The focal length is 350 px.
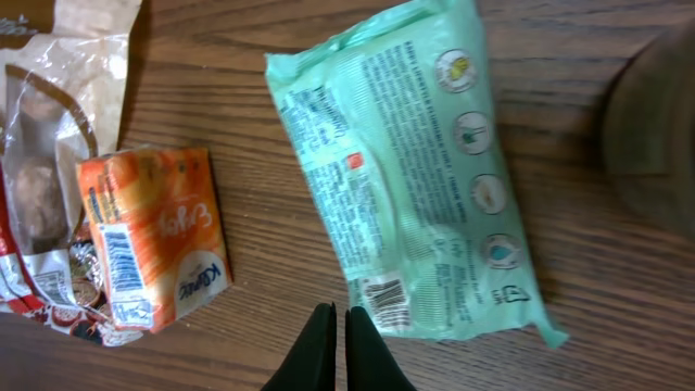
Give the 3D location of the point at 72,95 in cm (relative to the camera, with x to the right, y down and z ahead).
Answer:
(-13.7, -5.0, 17.6)

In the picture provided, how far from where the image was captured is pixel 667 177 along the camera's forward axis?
0.072 meters

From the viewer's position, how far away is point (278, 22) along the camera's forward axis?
0.504 feet

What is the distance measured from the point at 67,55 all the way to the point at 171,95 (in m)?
0.049

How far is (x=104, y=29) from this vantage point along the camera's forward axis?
169mm

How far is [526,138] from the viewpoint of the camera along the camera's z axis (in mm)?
127

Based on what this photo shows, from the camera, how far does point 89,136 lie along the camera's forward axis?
0.189m

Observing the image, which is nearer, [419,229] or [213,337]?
[419,229]

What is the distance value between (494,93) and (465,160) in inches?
1.32

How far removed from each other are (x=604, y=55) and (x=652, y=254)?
0.226ft

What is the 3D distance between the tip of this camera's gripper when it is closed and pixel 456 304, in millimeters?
50

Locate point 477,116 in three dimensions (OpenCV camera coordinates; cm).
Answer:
(4.1, -2.4, 10.9)

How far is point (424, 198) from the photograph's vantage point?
0.121 m

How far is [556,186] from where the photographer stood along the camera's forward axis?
126 mm

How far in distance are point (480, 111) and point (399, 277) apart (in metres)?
0.065

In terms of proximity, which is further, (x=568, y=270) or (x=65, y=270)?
(x=65, y=270)

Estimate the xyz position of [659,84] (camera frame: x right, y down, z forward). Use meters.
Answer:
(0.071, -0.025, 0.079)

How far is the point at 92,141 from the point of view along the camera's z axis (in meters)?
0.191

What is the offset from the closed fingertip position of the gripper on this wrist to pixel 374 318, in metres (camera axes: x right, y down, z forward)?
(0.012, 0.015, 0.045)

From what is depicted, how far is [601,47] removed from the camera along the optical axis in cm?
11.4

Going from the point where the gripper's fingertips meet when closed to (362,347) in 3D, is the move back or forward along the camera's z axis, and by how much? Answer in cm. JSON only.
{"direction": "back", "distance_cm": 2.6}

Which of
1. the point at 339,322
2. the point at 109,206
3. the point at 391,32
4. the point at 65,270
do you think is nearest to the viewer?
the point at 391,32

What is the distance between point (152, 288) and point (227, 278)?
4.6cm

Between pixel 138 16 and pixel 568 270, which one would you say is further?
pixel 138 16

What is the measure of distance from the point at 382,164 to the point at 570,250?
0.250ft

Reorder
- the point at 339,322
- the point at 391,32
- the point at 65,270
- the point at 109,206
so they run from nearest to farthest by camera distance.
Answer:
the point at 391,32 → the point at 109,206 → the point at 339,322 → the point at 65,270

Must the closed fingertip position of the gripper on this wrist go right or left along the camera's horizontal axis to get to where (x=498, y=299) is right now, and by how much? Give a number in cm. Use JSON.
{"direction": "right", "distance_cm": 5.3}
